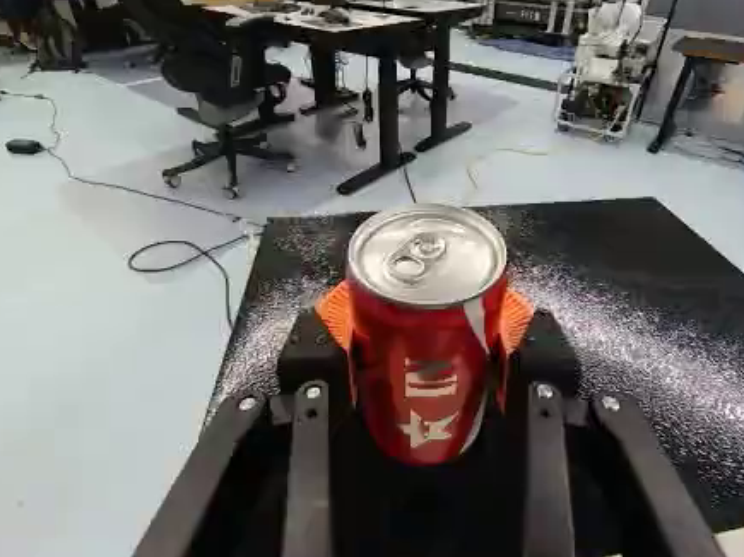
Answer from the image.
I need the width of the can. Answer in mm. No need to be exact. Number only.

54

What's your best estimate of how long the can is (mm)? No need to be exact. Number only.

121

